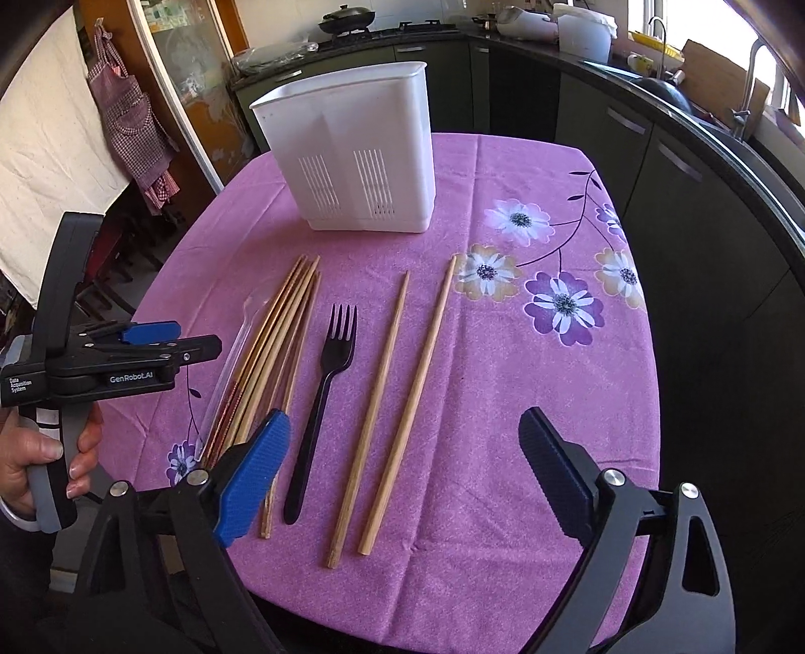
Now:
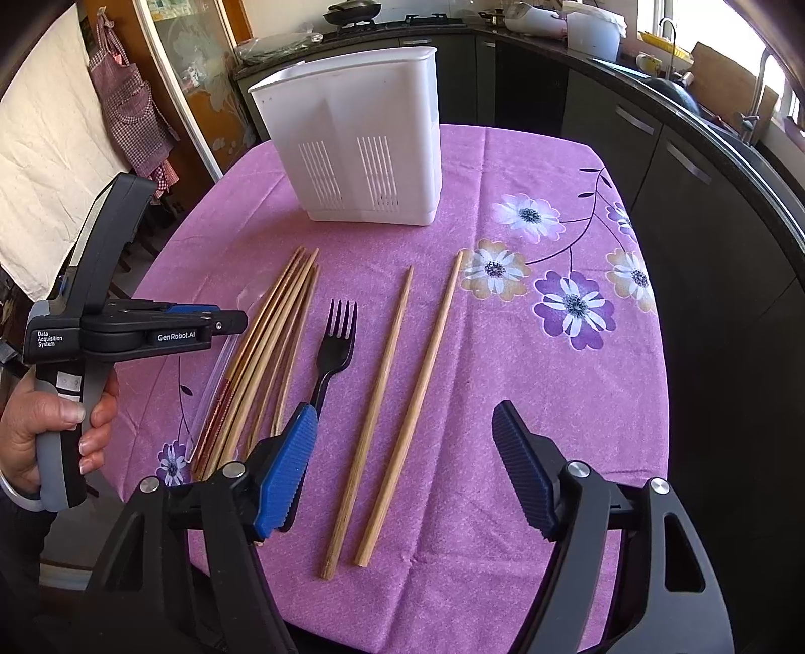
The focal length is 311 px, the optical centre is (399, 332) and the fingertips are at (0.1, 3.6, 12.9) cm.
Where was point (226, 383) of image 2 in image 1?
[234, 385]
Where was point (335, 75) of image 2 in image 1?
[331, 93]
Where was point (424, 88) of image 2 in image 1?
[415, 104]
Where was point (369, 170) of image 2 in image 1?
[365, 181]
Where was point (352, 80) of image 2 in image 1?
[347, 97]
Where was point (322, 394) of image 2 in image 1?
[325, 392]
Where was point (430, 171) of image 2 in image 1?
[424, 181]
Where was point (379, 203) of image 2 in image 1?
[376, 212]
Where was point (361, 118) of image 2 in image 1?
[357, 133]
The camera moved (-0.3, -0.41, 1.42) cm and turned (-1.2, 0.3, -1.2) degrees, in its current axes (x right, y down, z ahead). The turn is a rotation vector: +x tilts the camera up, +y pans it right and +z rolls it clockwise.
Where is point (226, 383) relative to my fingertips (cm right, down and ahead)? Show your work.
Same point in image 1: (234, 385)
Lens distortion: too large to triangulate
Depth by eye: about 21.6 cm
Right of the camera: about -13.7 cm
Down from the camera: about 4.1 cm
Offset = (right, down, depth) - fingertips = (-13.7, 4.1, 21.6) - (0.1, 3.6, 12.9) = (-13.8, 0.5, 8.7) cm
Would the fingertips close on that exact spot? no
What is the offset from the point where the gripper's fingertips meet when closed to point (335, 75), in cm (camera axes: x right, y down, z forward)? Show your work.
Same point in image 1: (331, 93)
Lens distortion: too large to triangulate
Depth by eye: about 15.1 cm
Right of the camera: about -4.3 cm
Down from the camera: about -17.1 cm
Offset = (right, down, depth) - fingertips = (-4.3, -17.1, 15.1) - (0.1, 3.6, 12.9) = (-4.4, -20.7, 2.2) cm
Would the fingertips close on that exact spot? no
